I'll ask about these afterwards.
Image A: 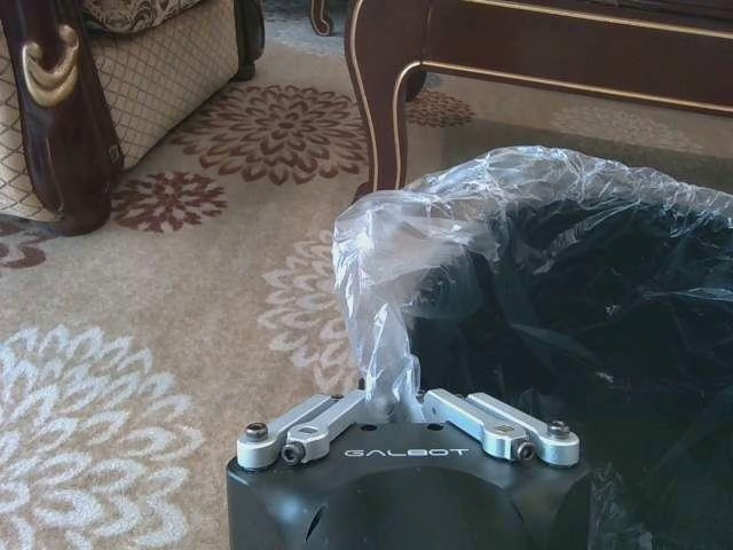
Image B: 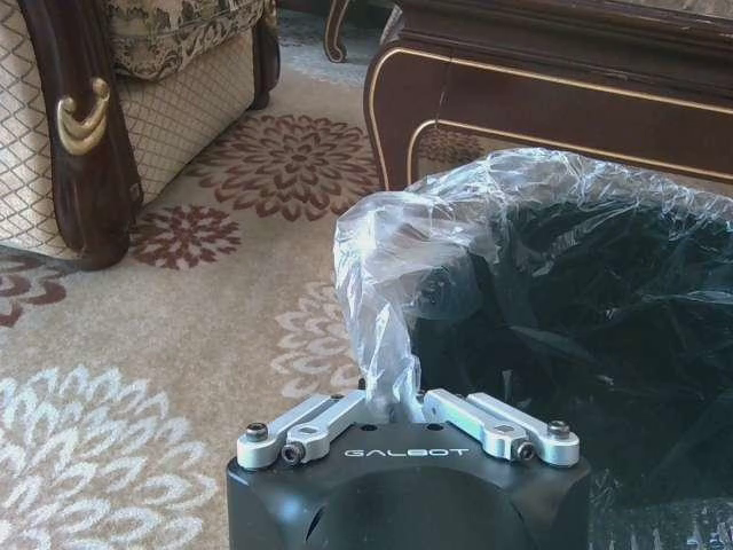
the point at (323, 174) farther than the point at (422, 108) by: 47.2 cm.
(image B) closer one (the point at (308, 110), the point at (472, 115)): The point at (472, 115).
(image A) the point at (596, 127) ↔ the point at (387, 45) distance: 101.8 cm.
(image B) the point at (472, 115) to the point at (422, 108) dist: 7.9 cm.
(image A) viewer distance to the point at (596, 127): 141.7 cm.
